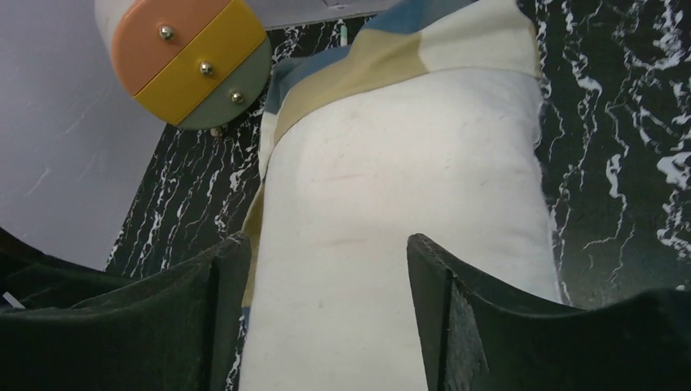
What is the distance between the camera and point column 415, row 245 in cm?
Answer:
Close to 14.6 cm.
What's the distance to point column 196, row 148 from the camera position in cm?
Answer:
That's 70.6 cm.
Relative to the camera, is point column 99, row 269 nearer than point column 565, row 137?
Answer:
No
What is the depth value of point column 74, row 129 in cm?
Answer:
It's 65.9 cm away.
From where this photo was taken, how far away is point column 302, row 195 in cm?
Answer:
32.1 cm.
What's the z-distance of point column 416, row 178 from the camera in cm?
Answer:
Looks like 29.8 cm.
